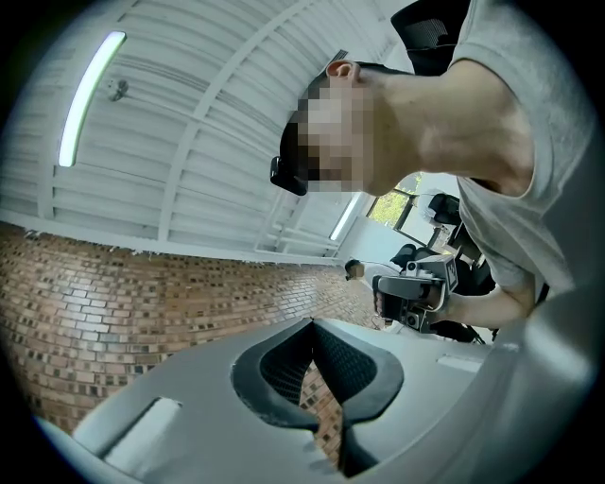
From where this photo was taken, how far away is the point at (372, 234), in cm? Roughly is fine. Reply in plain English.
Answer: The photo places the point at (372, 234) at a depth of 297 cm.
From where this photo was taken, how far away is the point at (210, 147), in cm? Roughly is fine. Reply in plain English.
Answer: The photo places the point at (210, 147) at a depth of 119 cm.
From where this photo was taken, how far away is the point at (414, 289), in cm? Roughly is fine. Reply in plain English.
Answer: The photo places the point at (414, 289) at a depth of 18 cm.
